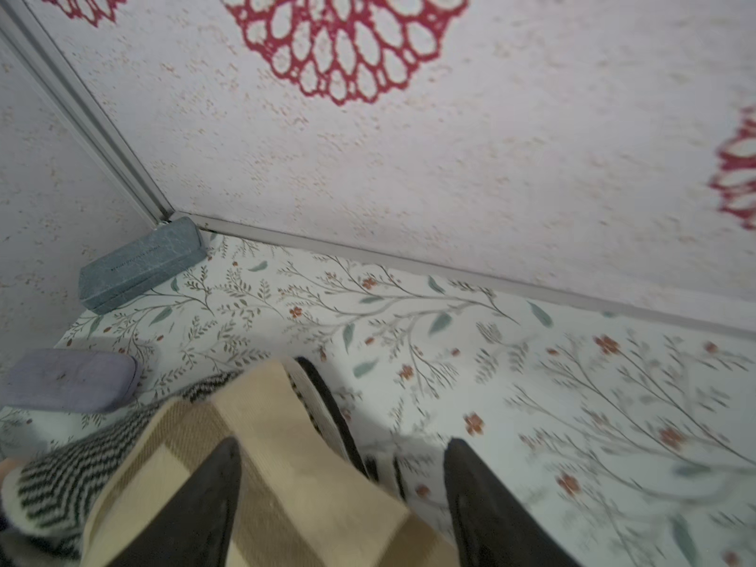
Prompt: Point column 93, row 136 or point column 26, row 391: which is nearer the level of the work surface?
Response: Point column 26, row 391.

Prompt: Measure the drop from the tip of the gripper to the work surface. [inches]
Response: 8 inches.

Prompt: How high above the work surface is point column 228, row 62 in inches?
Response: 8 inches.

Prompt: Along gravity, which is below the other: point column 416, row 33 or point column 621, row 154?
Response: Point column 621, row 154.

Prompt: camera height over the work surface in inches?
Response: 12 inches.

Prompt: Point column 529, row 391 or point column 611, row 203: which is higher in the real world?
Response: Point column 611, row 203.

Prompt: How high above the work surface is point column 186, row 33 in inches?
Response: 9 inches.

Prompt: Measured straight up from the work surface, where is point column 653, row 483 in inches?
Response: 0 inches.

